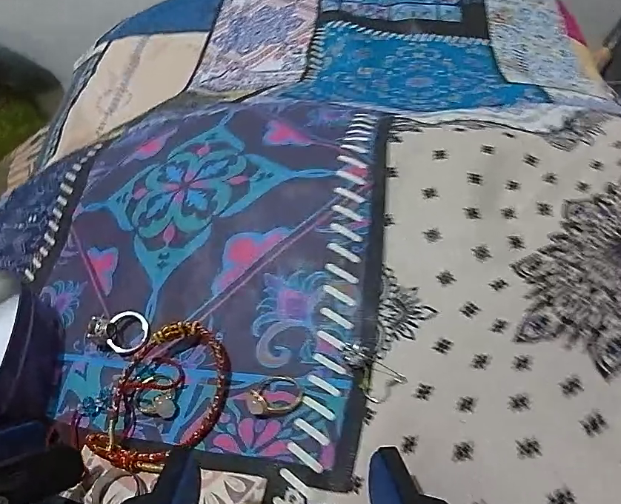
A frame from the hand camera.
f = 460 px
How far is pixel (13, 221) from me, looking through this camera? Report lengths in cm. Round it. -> Somewhere near 29 centimetres.
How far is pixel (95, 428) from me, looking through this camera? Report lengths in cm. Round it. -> Somewhere near 17 centimetres.
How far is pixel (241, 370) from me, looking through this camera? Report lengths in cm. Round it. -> Somewhere near 18 centimetres.
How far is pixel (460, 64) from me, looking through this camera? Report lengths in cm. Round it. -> Somewhere near 50 centimetres.
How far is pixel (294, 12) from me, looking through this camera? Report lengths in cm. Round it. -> Somewhere near 60 centimetres.
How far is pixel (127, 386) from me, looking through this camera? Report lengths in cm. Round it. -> Somewhere near 18 centimetres.
